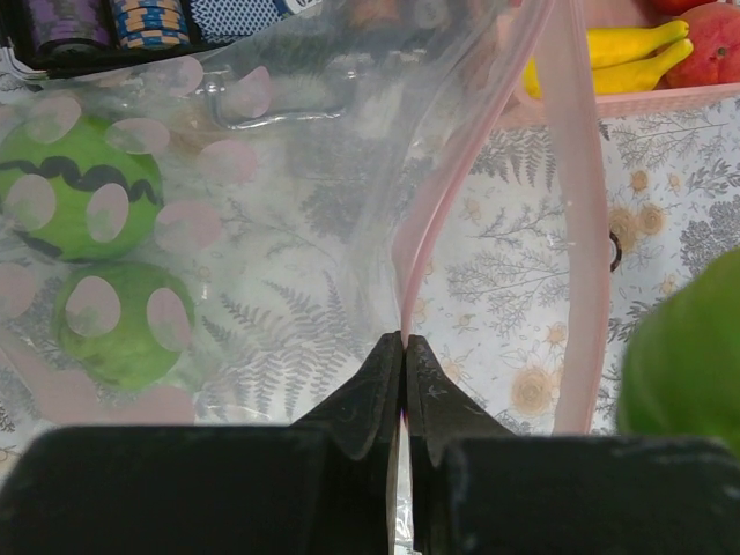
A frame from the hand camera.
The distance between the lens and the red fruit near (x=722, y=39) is 39.9 centimeters.
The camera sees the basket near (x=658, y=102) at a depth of 39.0 centimeters.
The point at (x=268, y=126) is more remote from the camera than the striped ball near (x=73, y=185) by 7.6 centimeters.
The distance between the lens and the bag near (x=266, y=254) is 35.9 centimeters.
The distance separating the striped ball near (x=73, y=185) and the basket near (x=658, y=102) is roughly 42.4 centimeters.
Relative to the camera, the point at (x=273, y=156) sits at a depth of 36.3 centimeters.
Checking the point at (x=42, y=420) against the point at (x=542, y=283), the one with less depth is the point at (x=42, y=420).
